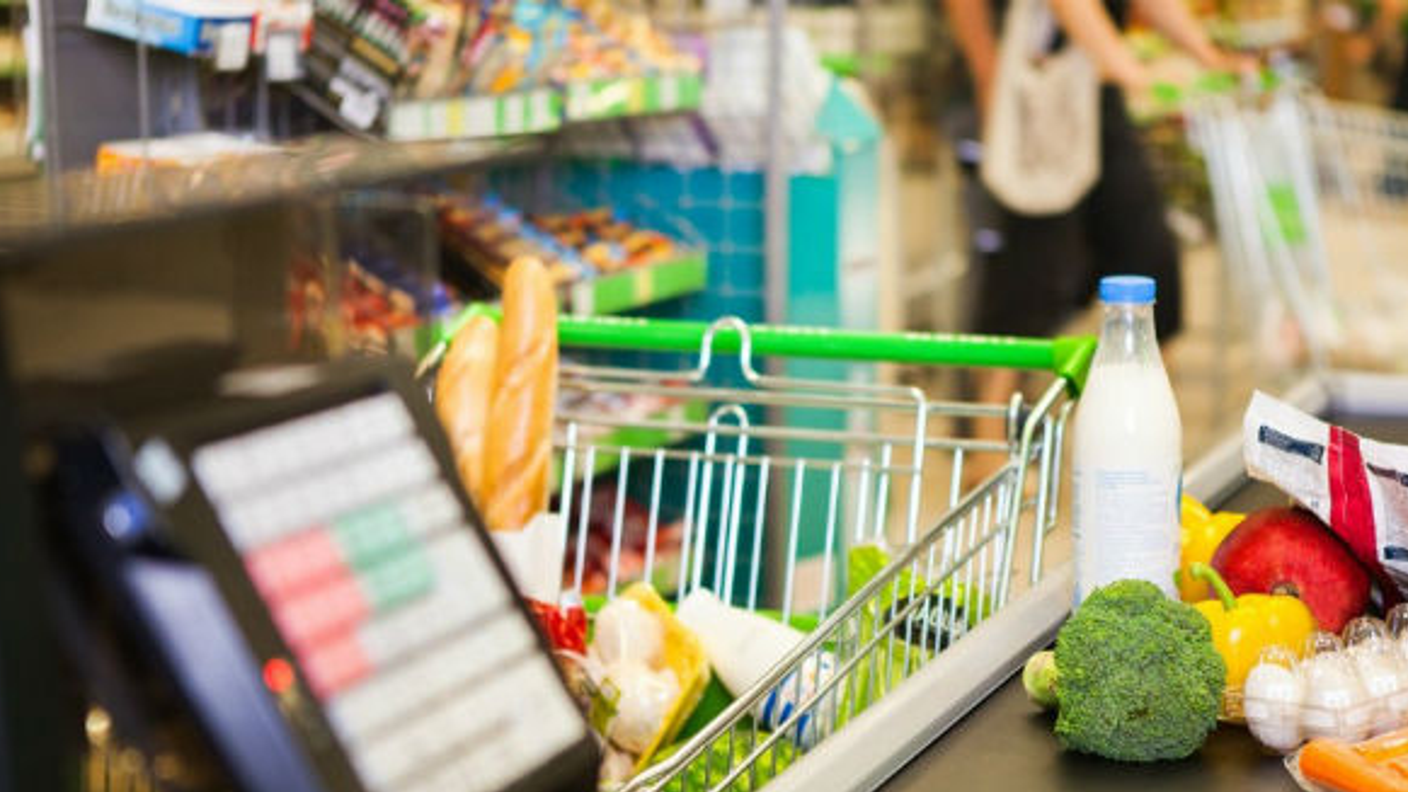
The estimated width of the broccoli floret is 0.12 m.
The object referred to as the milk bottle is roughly 0.22 m long.
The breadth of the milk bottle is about 0.08 m.
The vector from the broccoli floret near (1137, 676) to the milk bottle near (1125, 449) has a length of 0.23 m.
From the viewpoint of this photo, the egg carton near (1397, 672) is 2.26 m away.
